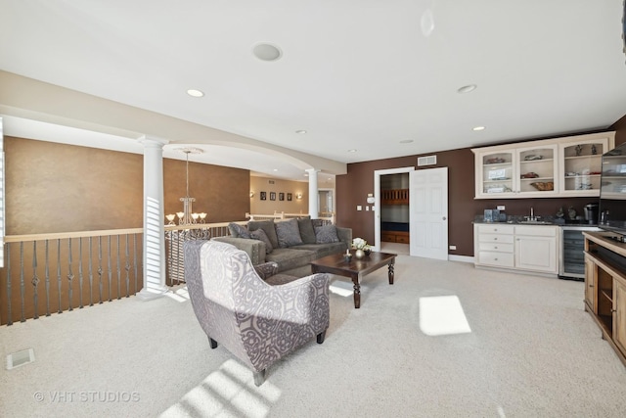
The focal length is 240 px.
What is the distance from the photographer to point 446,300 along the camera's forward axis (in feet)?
10.0

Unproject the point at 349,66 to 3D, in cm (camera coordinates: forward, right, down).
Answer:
(213, 32, -124)

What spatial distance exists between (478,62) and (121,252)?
6.88 metres

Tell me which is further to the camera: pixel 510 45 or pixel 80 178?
pixel 80 178

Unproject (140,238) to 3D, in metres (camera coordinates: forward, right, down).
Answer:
(5.60, -3.95, 0.67)

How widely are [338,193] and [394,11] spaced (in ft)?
19.1

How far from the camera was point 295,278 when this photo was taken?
247 cm

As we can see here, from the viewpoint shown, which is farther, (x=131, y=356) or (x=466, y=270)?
(x=466, y=270)

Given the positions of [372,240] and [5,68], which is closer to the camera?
[5,68]

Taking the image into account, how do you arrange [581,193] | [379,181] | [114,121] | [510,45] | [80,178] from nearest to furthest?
[510,45]
[114,121]
[581,193]
[80,178]
[379,181]

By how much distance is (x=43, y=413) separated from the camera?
145 centimetres

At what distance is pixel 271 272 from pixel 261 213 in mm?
7861

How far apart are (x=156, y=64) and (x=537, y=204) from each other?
611 centimetres

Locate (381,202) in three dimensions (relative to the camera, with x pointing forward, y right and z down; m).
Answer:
(8.42, 2.37, -0.24)

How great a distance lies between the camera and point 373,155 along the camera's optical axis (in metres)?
5.90

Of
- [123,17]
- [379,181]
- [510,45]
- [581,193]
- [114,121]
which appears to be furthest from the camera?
[379,181]

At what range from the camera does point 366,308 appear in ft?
9.30

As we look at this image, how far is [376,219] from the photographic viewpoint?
6.44m

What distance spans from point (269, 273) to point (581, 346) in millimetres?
2798

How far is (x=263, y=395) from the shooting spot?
1.56 m

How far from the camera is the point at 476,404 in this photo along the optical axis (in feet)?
4.82

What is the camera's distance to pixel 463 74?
227 cm

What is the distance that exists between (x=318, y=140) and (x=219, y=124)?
68.3 inches
